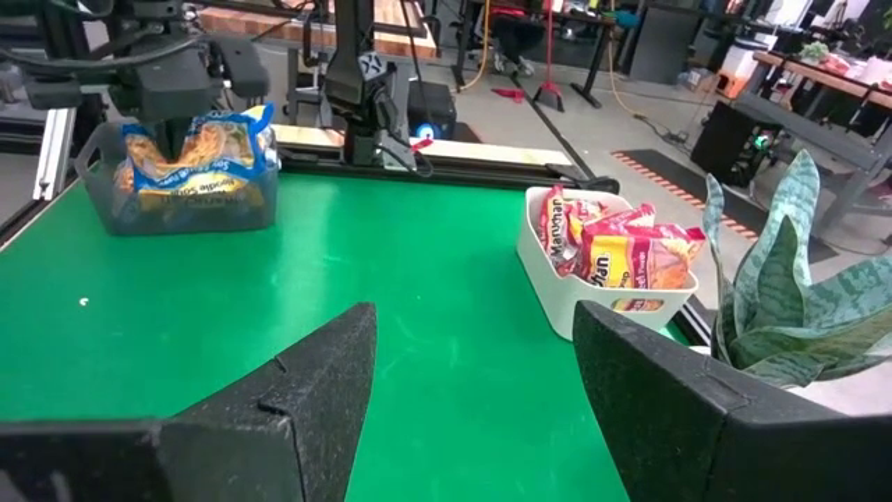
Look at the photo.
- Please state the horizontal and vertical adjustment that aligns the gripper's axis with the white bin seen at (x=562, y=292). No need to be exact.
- 11 cm to the right, 14 cm down
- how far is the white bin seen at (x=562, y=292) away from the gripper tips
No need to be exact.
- ~36 cm
